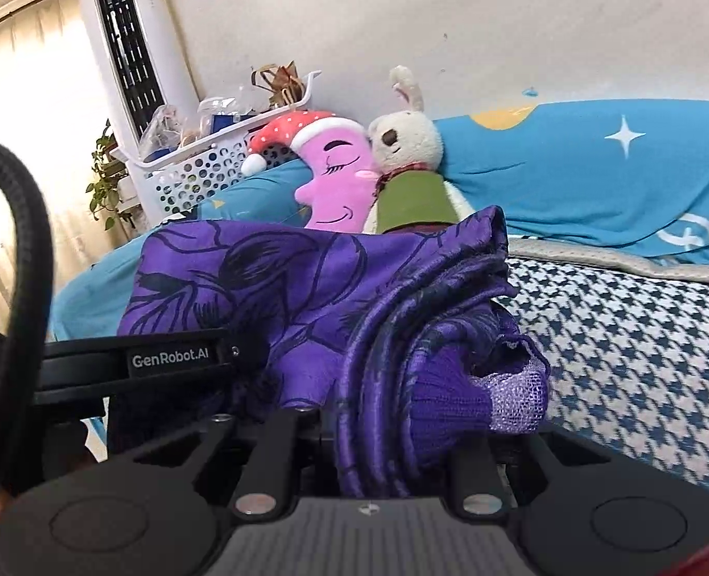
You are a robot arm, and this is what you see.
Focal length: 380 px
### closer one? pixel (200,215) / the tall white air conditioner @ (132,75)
pixel (200,215)

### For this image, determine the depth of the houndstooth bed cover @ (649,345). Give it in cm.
24.2 cm

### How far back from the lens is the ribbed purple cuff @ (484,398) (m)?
0.083 m

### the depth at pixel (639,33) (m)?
0.300 m

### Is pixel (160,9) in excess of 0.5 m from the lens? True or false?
true

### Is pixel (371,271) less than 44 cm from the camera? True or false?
true

